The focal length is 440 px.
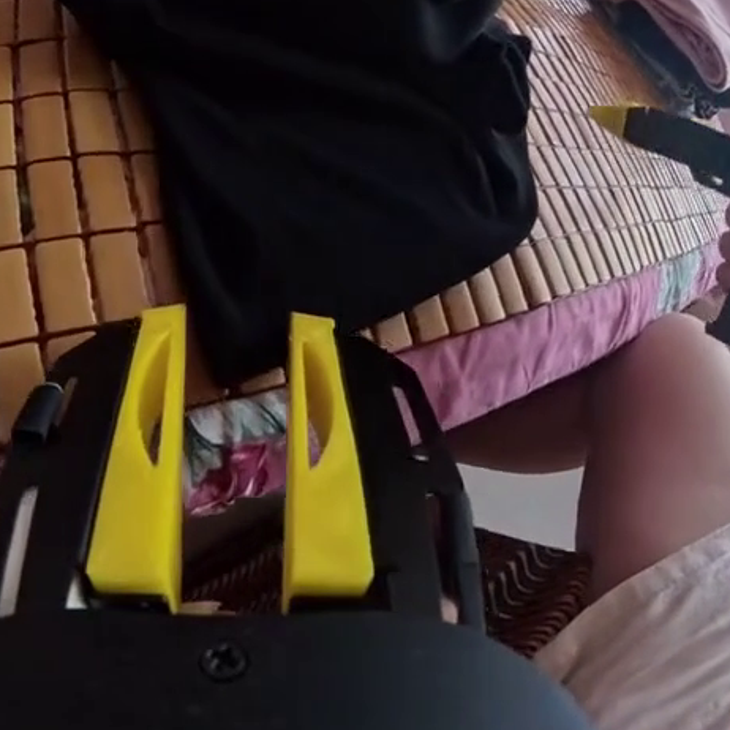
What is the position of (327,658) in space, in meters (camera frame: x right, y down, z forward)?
(-0.003, 0.038, 0.052)

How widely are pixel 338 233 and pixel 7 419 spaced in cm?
18.7

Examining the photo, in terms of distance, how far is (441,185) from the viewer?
0.893 ft

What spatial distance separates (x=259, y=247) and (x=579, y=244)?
0.30m

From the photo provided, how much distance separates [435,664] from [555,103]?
52.3cm

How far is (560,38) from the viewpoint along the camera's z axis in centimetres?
49.0

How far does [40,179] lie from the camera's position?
162 mm

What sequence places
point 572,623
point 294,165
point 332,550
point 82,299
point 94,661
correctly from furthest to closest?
point 572,623 → point 294,165 → point 82,299 → point 332,550 → point 94,661

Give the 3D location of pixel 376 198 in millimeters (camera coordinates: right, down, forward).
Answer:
(10, -93, 244)

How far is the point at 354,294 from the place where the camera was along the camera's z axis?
0.23 meters

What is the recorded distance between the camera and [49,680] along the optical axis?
0.04 meters

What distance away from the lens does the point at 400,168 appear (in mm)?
256

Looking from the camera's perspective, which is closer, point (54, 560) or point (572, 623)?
point (54, 560)

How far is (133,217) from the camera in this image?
0.18m

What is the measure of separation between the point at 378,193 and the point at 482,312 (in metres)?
0.11

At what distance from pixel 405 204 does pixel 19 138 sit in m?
0.22

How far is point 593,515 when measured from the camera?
16.99 inches

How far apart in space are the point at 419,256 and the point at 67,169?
0.651ft

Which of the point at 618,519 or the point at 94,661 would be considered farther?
the point at 618,519

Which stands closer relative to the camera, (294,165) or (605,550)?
(294,165)

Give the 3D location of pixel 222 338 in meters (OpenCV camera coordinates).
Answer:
(-0.065, -0.011, 0.196)

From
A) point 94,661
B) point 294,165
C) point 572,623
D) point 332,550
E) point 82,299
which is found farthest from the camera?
point 572,623

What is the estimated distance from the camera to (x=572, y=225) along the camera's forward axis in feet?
1.23
